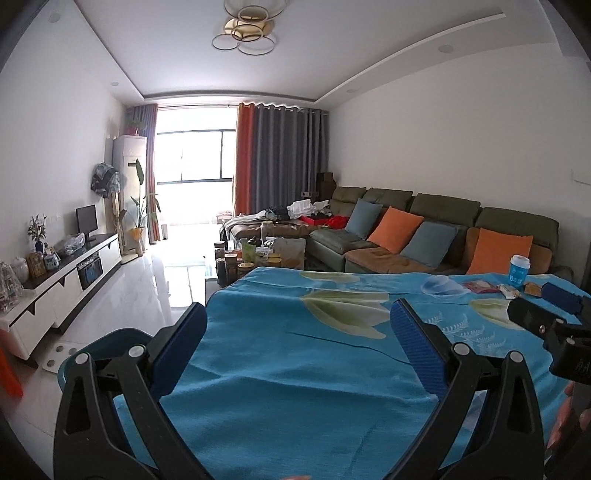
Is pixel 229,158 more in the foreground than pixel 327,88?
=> no
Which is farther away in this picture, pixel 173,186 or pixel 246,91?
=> Checking pixel 173,186 against pixel 246,91, the farther from the camera turns out to be pixel 173,186.
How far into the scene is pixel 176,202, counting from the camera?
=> The camera is separated from pixel 176,202 by 3.68 m.
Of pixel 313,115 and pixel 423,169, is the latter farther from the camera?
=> no
